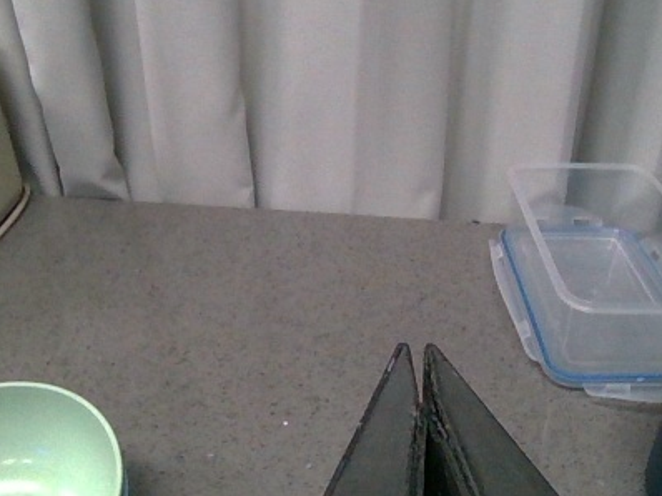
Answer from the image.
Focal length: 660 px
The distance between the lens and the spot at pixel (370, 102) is 601 mm.
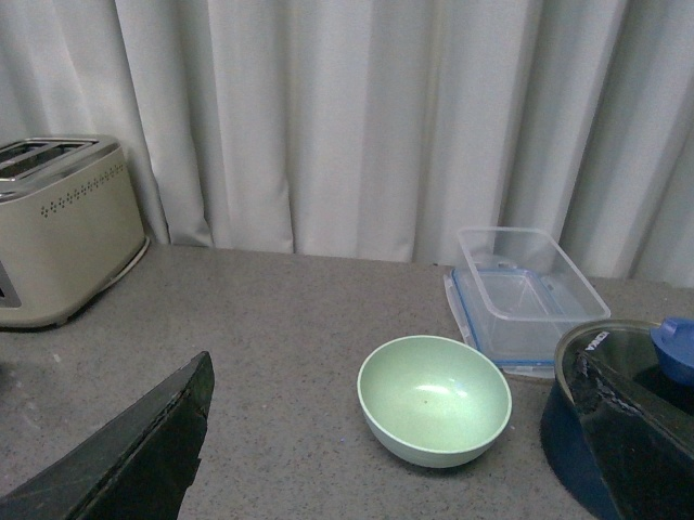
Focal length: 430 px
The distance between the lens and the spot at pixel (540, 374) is 473 mm.
